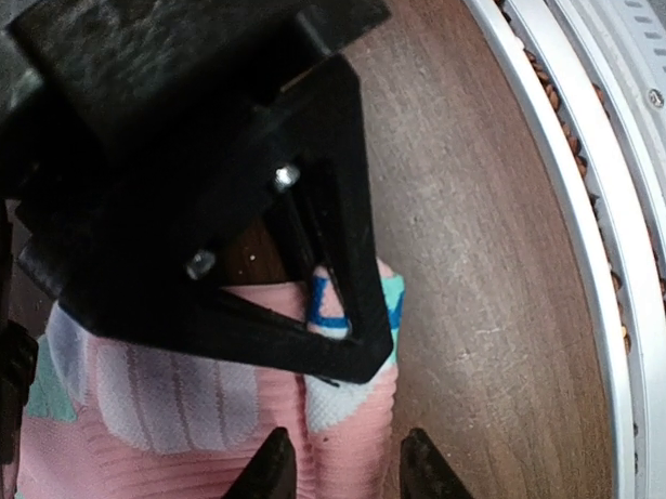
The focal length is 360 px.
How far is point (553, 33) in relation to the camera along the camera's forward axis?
12.7cm

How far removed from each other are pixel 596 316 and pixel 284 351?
0.12 meters

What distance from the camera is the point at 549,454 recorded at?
114 millimetres

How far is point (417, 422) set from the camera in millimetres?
117

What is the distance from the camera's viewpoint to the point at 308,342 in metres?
0.08

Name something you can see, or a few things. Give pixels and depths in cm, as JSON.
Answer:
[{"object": "sock", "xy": [356, 441], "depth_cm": 10.0}, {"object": "metal rail", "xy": [595, 202], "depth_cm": 12.1}]

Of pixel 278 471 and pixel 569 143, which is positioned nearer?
pixel 278 471

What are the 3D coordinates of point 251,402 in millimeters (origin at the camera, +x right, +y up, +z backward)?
(-25, -46, -102)

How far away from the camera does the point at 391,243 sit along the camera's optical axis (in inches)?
4.82

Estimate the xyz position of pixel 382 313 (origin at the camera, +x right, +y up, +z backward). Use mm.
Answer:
(13, -17, -95)

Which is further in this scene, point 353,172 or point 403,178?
point 403,178

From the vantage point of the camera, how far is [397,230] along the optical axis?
123 mm

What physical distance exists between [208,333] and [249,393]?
5.1cm

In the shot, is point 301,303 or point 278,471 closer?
point 278,471

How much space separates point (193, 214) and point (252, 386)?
6.9 cm

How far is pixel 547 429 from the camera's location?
115mm

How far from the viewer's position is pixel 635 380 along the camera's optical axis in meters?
0.11

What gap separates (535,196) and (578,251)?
0.094 ft
